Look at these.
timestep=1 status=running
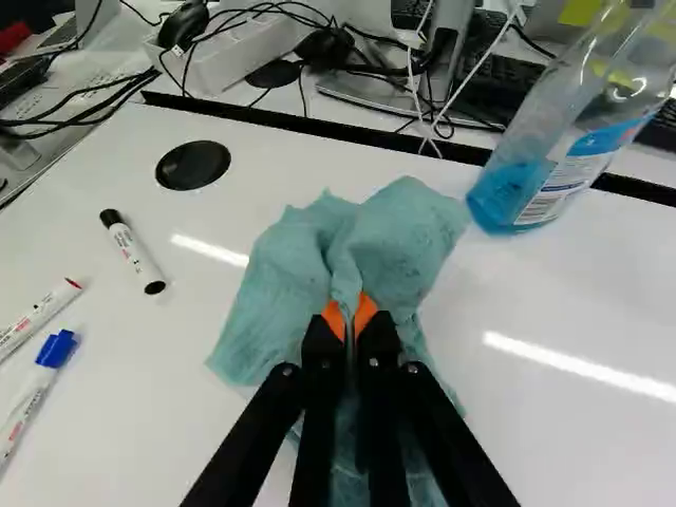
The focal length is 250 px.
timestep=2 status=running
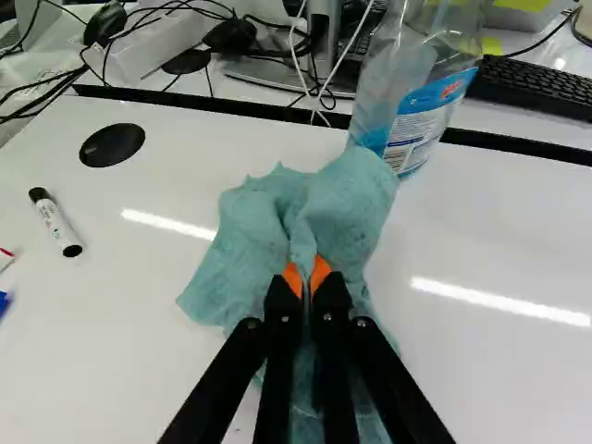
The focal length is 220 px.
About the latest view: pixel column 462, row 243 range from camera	22.3 cm.
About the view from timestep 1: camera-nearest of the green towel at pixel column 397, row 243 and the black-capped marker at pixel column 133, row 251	The green towel.
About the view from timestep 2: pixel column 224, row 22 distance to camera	37.8 cm.
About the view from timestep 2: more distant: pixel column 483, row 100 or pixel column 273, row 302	Pixel column 483, row 100.
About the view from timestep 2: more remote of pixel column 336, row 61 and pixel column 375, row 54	Pixel column 336, row 61.
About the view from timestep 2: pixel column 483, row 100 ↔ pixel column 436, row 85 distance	25.5 cm.
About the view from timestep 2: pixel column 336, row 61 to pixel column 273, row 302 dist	36.4 cm.
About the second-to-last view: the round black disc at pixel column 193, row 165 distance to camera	29.8 cm.
